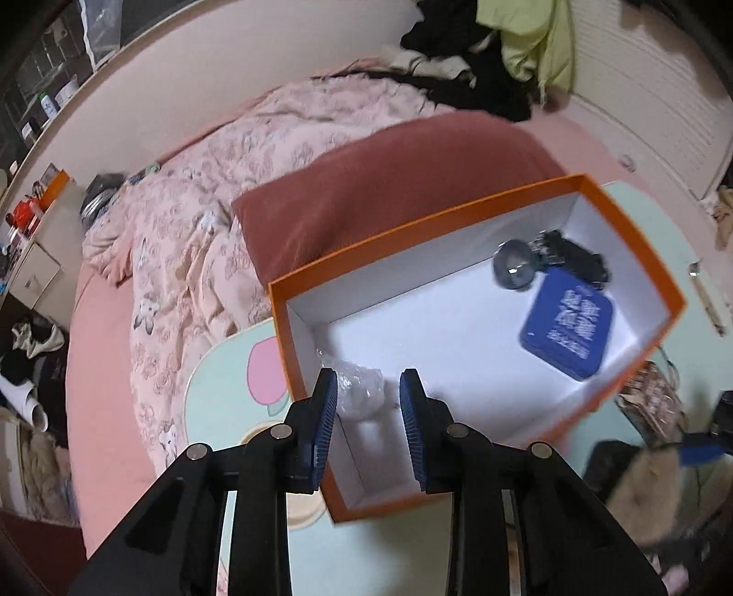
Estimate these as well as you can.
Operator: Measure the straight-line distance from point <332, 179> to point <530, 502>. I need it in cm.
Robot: 28 centimetres
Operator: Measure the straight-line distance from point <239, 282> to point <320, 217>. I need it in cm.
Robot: 19 centimetres
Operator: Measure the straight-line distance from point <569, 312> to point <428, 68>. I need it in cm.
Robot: 109 centimetres
